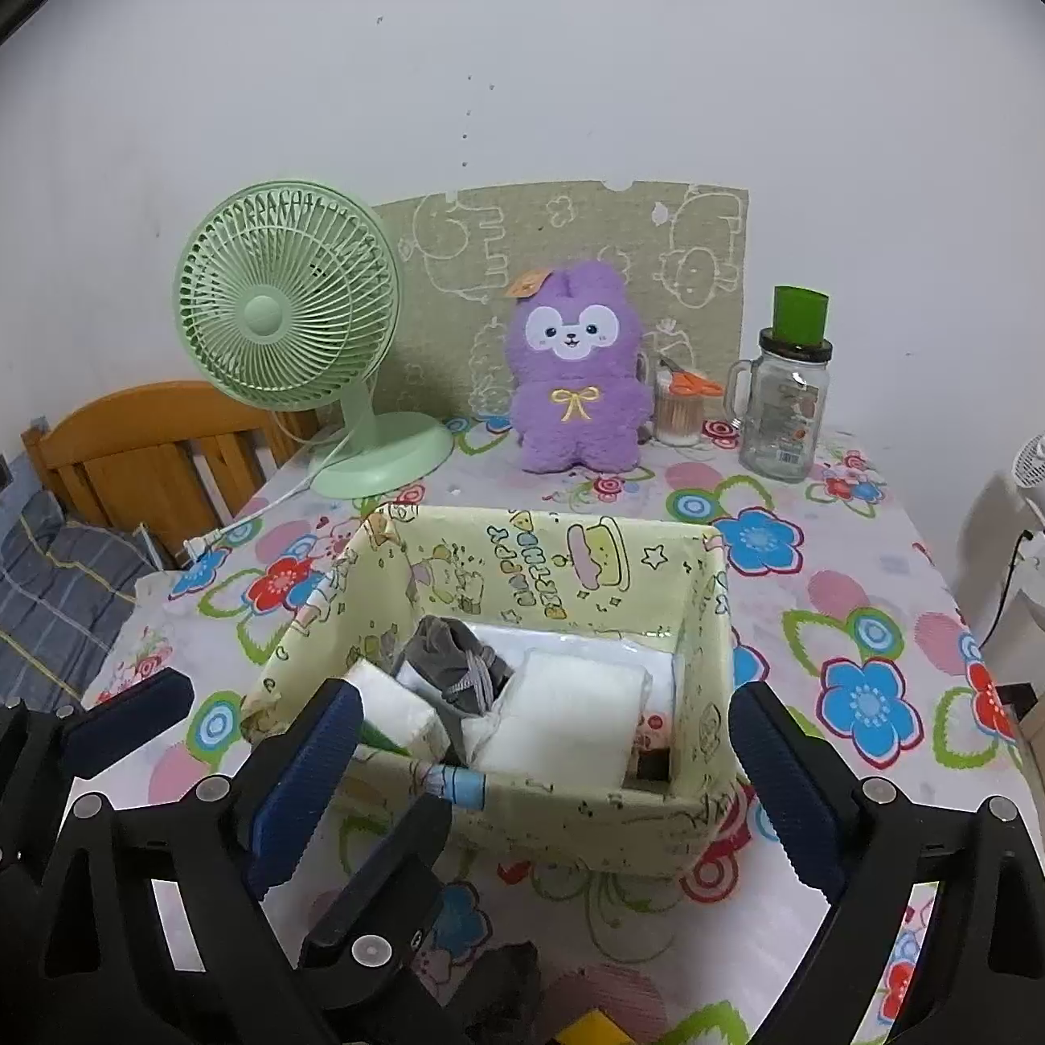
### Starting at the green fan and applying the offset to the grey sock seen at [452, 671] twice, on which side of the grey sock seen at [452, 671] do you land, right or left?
Right.

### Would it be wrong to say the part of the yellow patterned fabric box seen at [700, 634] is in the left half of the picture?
Yes.

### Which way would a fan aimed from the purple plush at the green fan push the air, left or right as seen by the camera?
Left.

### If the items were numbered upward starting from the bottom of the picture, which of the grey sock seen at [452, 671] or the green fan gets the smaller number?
The grey sock.

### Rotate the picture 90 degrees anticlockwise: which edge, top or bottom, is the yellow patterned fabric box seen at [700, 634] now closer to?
Top.

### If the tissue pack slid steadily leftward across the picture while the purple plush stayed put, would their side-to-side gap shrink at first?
No.

